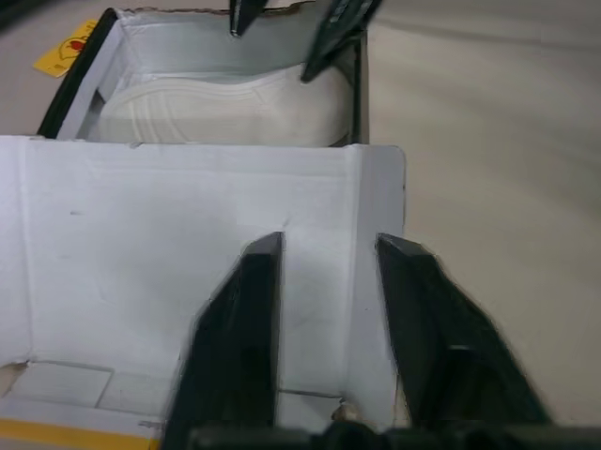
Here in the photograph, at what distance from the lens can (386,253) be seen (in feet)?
0.312

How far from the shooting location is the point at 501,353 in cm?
6.6

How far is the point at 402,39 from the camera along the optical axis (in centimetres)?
28.9

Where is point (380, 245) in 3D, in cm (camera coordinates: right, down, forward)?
(2.2, 0.5, 10.3)

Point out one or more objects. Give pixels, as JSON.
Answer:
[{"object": "shoes", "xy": [225, 109]}]

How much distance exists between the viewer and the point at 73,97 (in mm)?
203

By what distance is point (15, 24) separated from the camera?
1.062ft

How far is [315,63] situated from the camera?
0.178 meters

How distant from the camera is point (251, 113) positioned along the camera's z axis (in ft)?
0.788

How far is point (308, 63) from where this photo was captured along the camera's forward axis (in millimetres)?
178
